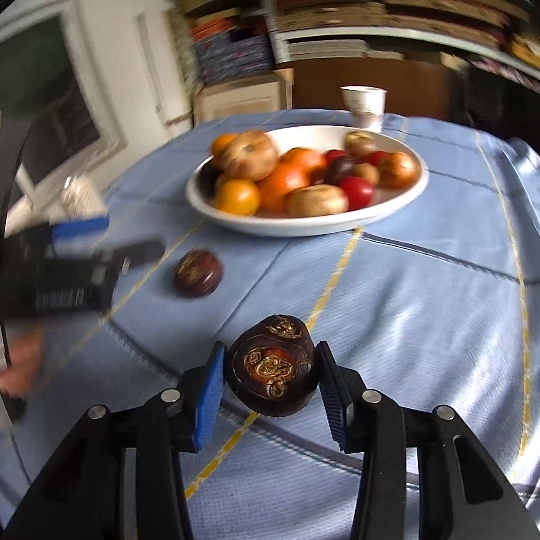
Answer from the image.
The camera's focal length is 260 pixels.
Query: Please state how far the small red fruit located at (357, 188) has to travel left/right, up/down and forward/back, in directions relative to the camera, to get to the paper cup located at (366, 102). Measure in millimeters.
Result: Right by 88 millimetres, up by 228 millimetres and forward by 138 millimetres
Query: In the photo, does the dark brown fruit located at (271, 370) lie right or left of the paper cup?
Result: Left
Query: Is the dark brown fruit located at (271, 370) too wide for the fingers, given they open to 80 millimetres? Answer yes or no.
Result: No
